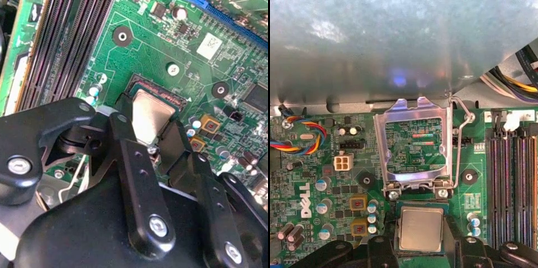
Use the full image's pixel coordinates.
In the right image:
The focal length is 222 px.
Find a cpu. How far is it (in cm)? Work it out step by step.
Location: (420, 226)
Endpoints: (420, 250), (422, 207)
Size in pixels = √((422 - 420)² + (250 - 207)²) = 43 px
Real size ≈ 3.2 cm
Depth = focal length × real size / size in pixels = 222 × 3.2 / 43 = 16.5 cm
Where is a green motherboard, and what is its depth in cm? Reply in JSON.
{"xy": [313, 185], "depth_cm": 16.4}
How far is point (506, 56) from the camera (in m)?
0.065
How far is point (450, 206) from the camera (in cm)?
16.5
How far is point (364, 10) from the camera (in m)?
0.037
